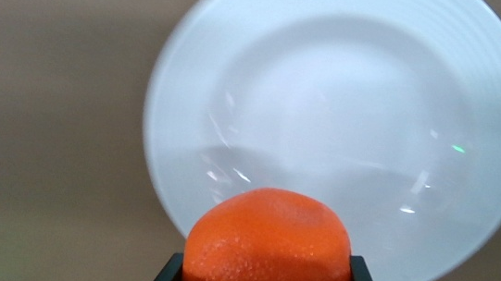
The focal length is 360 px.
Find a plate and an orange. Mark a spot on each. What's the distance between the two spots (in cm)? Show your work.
Plate: at (340, 74), depth: about 20.5 cm
Orange: at (266, 259), depth: about 12.7 cm
Gap across the image: about 8.9 cm
Depth gap = 20.5 - 12.7 = 7.8 cm
Straight-line distance = sqrt(gap across the image^2 + depth gap^2) = sqrt(8.9^2 + 7.8^2) = 11.8 cm
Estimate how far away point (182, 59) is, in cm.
19.1
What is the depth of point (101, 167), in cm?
25.1
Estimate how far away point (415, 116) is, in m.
0.213
